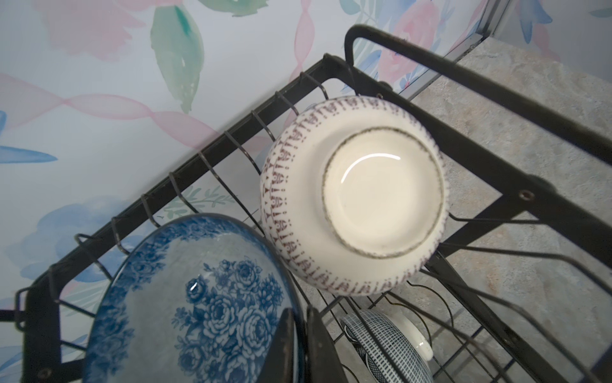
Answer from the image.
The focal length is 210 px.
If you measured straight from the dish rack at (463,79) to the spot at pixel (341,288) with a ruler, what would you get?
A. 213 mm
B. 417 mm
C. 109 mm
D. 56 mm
C. 109 mm
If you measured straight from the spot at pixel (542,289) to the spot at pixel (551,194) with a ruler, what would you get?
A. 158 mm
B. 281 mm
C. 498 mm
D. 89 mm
B. 281 mm
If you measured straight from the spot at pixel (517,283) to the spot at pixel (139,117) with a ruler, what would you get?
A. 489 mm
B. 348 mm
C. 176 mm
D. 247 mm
A. 489 mm
